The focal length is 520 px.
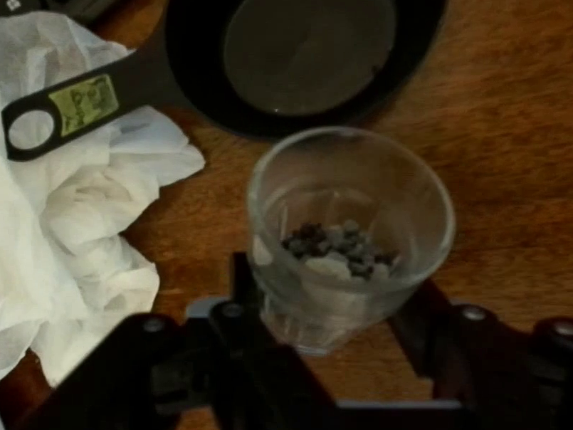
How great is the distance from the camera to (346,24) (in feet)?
0.67

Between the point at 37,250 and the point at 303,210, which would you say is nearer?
the point at 303,210

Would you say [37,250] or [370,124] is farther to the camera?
[370,124]

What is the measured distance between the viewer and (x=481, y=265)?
0.21m

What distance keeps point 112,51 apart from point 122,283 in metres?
0.09

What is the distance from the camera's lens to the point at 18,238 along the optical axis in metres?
0.18

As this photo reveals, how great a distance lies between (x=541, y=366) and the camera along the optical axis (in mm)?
121

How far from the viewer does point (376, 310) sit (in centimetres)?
13.2

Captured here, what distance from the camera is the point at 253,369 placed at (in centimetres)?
9.5

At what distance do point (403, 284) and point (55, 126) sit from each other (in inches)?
5.40

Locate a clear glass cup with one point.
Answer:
[334,295]

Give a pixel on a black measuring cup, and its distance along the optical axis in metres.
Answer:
[201,64], 0.194 metres

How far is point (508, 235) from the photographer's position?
0.21 m

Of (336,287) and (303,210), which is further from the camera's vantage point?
(303,210)

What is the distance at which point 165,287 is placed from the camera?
0.22 meters

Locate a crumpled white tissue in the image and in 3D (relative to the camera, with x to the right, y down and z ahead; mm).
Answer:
[34, 221], at (-93, 2, 184)

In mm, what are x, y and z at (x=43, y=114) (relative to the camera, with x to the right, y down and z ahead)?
(-91, -38, 187)

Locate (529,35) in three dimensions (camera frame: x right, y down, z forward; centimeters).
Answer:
(8.6, -6.4, 20.0)

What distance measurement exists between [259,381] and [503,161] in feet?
0.49
